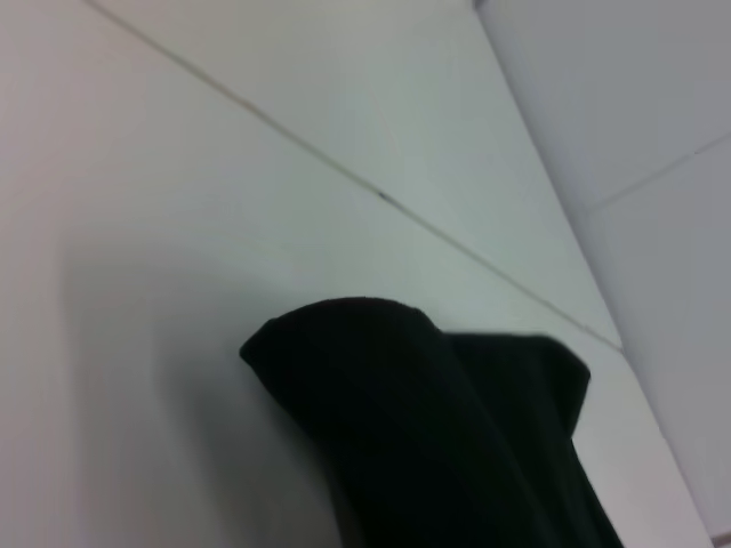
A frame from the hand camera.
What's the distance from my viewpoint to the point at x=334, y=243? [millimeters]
Roughly 336mm

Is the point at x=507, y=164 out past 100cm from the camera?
No

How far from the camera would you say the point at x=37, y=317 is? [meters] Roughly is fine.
Roughly 0.18m

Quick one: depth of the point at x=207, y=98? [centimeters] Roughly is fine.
Roughly 30cm

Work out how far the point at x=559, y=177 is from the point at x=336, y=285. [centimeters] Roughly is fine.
Roughly 64cm

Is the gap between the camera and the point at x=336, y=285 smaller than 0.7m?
Yes

